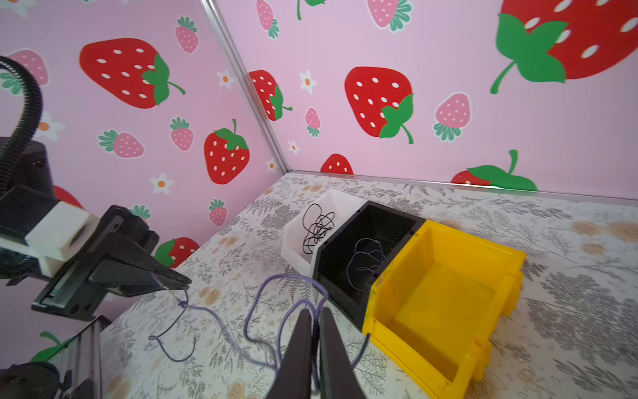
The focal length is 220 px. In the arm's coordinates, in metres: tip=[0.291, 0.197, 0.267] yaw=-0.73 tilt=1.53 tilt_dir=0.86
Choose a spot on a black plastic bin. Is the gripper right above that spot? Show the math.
Black plastic bin: pixel (377, 222)
Going straight down, the gripper lands at: (316, 323)
Error right in the image: about 0.056 m
Error up in the image: about 0.311 m
Image right, in the arm's axes = (cos(yaw), sin(yaw)) = (cos(-0.73), sin(-0.73)) = (0.745, -0.667)
Image up, in the arm's axes = (-sin(yaw), cos(yaw)) = (0.667, 0.745)
Move = error right * image right + error up * image up = 0.056 * (0.745, -0.667) + 0.311 * (0.667, 0.745) = (0.249, 0.194) m
Target = tip + move = (0.291, 0.197) + (0.249, 0.194) = (0.540, 0.391) m
Length of the move = sqrt(0.249^2 + 0.194^2) = 0.316 m
Lined up (within 0.02 m)? 0.316 >= 0.02, so no
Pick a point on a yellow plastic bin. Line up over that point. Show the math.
Yellow plastic bin: pixel (448, 286)
Going straight down, the gripper lands at: (316, 323)
Error right in the image: about 0.125 m
Error up in the image: about 0.178 m
Image right, in the arm's axes = (cos(yaw), sin(yaw)) = (cos(-0.73), sin(-0.73)) = (0.745, -0.667)
Image up, in the arm's axes = (-sin(yaw), cos(yaw)) = (0.667, 0.745)
Move = error right * image right + error up * image up = 0.125 * (0.745, -0.667) + 0.178 * (0.667, 0.745) = (0.212, 0.049) m
Target = tip + move = (0.291, 0.197) + (0.212, 0.049) = (0.503, 0.246) m
Length of the move = sqrt(0.212^2 + 0.049^2) = 0.218 m
Lined up to begin with (within 0.02 m)? 0.218 >= 0.02, so no
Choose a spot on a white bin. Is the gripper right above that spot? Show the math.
White bin: pixel (335, 201)
Going straight down, the gripper lands at: (316, 323)
Error right in the image: about -0.021 m, after correcting for the viewing angle (in raw pixels, the point is right of the landing spot)
Error up in the image: about 0.403 m
Image right, in the arm's axes = (cos(yaw), sin(yaw)) = (cos(-0.73), sin(-0.73)) = (0.745, -0.667)
Image up, in the arm's axes = (-sin(yaw), cos(yaw)) = (0.667, 0.745)
Move = error right * image right + error up * image up = -0.021 * (0.745, -0.667) + 0.403 * (0.667, 0.745) = (0.253, 0.314) m
Target = tip + move = (0.291, 0.197) + (0.253, 0.314) = (0.544, 0.511) m
Length of the move = sqrt(0.253^2 + 0.314^2) = 0.403 m
Lined up (within 0.02 m)? 0.403 >= 0.02, so no
